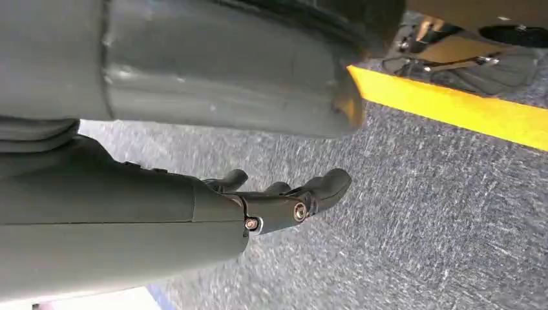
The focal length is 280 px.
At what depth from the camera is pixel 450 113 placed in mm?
408

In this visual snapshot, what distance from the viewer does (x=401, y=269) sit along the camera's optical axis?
1.558ft

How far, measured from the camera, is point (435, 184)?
1.430 feet

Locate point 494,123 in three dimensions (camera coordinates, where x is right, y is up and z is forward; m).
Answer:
(0.297, 0.045, 0.374)

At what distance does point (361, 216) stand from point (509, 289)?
0.737 ft

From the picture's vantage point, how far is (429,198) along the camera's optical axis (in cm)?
44.3

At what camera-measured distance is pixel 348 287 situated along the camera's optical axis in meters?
0.54

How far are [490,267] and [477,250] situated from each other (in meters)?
0.03

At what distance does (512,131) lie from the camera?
36.3 centimetres

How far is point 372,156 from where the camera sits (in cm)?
50.1

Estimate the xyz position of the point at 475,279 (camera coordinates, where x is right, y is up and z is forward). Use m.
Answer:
(0.295, -0.181, 0.407)

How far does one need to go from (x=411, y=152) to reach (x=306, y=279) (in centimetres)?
34.8

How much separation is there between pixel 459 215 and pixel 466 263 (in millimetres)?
72

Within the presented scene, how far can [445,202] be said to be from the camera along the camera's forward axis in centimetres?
42.8

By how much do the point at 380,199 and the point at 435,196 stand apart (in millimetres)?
88

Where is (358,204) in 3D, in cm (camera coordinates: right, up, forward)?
(15.7, -8.9, 52.2)

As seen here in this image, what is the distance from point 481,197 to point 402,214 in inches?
4.53

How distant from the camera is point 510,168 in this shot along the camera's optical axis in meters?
0.38
